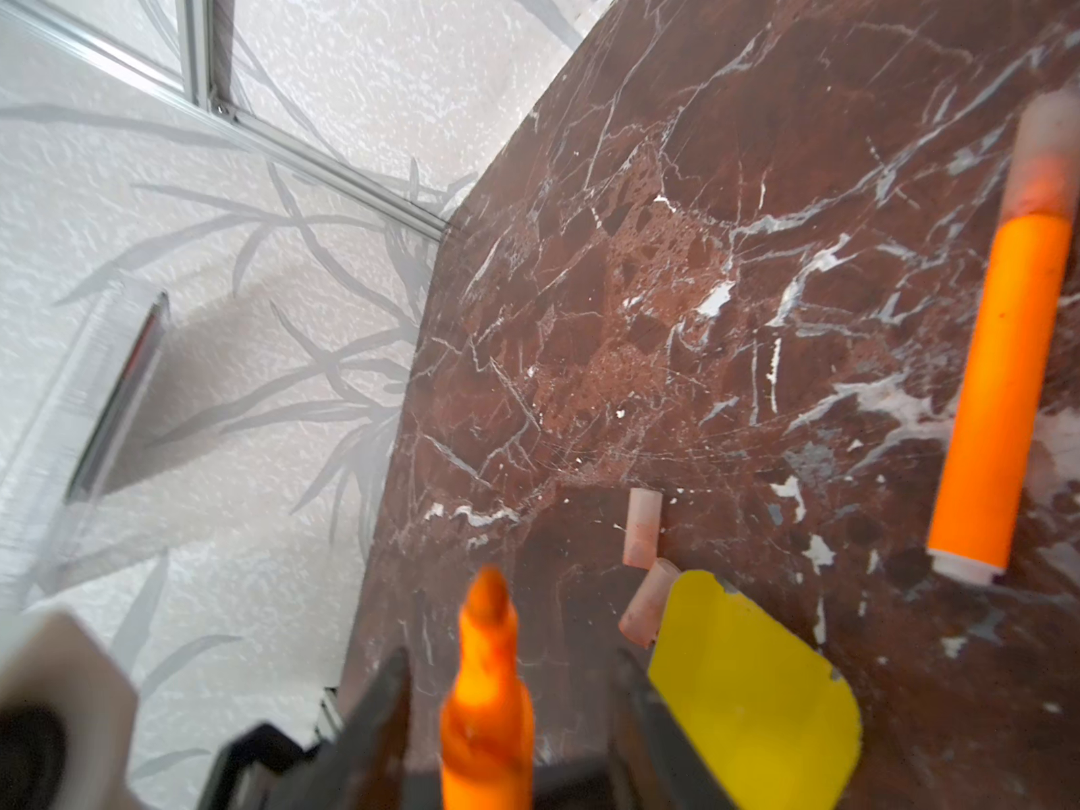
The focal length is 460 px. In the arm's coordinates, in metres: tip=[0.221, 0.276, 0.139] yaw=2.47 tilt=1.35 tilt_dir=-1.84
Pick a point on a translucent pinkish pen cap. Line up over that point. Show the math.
Translucent pinkish pen cap: at (1043, 119)
Where the gripper would land: (497, 669)
Error right in the picture ≈ 0.123 m
Error up in the picture ≈ 0.125 m
Picture right, in the arm's axes = (cos(yaw), sin(yaw)) = (cos(2.47), sin(2.47)) = (-0.783, 0.622)
Picture up, in the arm's axes = (-sin(yaw), cos(yaw)) = (-0.622, -0.783)
Move = error right × picture right + error up × picture up = 0.123 × (-0.783, 0.622) + 0.125 × (-0.622, -0.783) = (-0.174, -0.021) m
Target = tip + move = (0.221, 0.276) + (-0.174, -0.021) = (0.047, 0.255) m
Length of the move = √((-0.174)² + (-0.021)²) = 0.175 m
Lined up to begin with (within 0.02 m)? 0.175 ≥ 0.02, so no
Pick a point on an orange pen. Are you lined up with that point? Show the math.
Orange pen: at (972, 527)
Where the gripper would land: (497, 669)
Error right in the picture ≈ 0.056 m
Error up in the picture ≈ 0.032 m
Picture right, in the arm's axes = (cos(yaw), sin(yaw)) = (cos(2.47), sin(2.47)) = (-0.783, 0.622)
Picture up, in the arm's axes = (-sin(yaw), cos(yaw)) = (-0.622, -0.783)
Move = error right × picture right + error up × picture up = 0.056 × (-0.783, 0.622) + 0.032 × (-0.622, -0.783) = (-0.064, 0.010) m
Target = tip + move = (0.221, 0.276) + (-0.064, 0.010) = (0.157, 0.286) m
Length of the move = √((-0.064)² + 0.010²) = 0.065 m
Lined up (within 0.02 m)? 0.065 ≥ 0.02, so no
